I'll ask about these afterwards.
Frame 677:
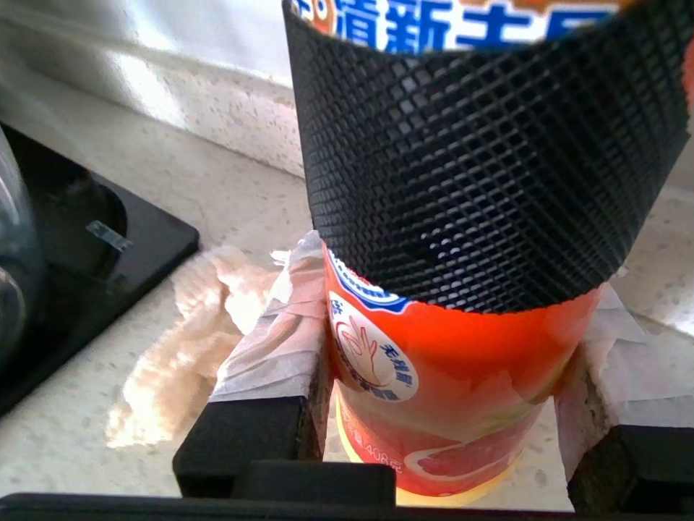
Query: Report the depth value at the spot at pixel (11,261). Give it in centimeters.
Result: 16.2
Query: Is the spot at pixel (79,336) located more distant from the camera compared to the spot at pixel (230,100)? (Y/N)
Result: N.
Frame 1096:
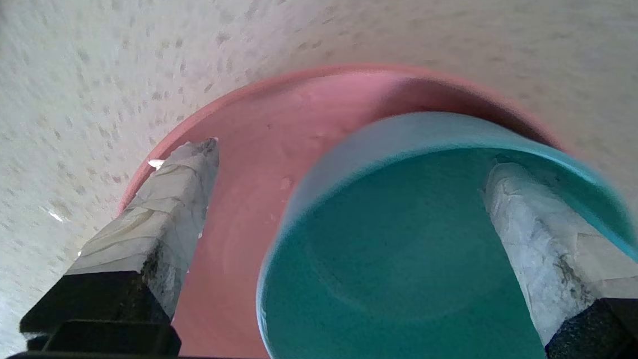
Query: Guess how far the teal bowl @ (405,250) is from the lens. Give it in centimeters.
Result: 14.8
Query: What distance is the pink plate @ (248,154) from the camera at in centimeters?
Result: 14.6
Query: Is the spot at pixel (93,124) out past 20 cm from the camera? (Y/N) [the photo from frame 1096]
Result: N.
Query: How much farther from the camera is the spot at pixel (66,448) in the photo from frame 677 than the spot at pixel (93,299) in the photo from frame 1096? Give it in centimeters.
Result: 7.6
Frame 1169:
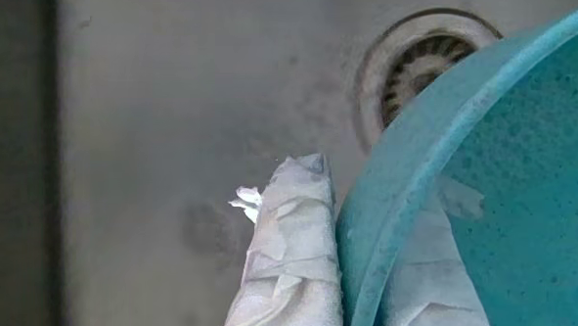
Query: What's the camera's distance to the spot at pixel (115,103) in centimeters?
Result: 38.1
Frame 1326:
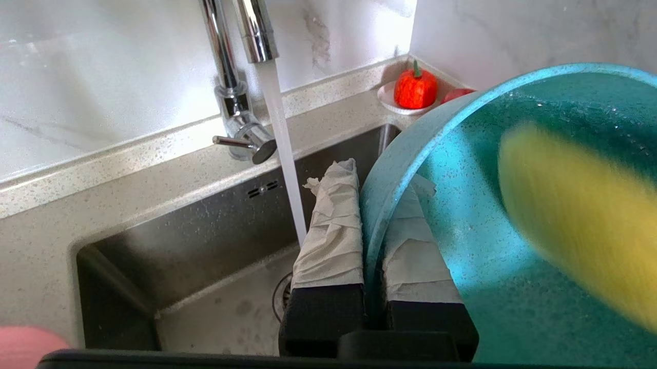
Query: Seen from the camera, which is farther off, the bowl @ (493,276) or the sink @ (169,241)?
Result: sink
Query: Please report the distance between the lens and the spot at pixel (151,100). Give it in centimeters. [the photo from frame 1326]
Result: 45.1
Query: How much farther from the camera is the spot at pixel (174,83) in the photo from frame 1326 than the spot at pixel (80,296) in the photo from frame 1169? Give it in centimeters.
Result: 6.9
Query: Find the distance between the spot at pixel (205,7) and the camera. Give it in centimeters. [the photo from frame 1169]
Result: 38.5
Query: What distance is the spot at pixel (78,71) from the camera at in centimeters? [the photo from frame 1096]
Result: 13.1
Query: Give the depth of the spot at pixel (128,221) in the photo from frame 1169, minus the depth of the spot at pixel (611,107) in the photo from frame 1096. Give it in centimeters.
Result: 25.2
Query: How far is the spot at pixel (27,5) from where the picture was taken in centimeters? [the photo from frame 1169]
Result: 31.4
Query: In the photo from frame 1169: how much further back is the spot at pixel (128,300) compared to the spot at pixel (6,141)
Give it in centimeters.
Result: 11.3
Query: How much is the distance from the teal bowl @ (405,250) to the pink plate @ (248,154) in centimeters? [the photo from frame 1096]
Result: 7.4
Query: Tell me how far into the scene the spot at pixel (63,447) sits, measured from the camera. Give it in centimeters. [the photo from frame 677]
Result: 14.5
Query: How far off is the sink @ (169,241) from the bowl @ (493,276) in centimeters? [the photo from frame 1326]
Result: 45.3
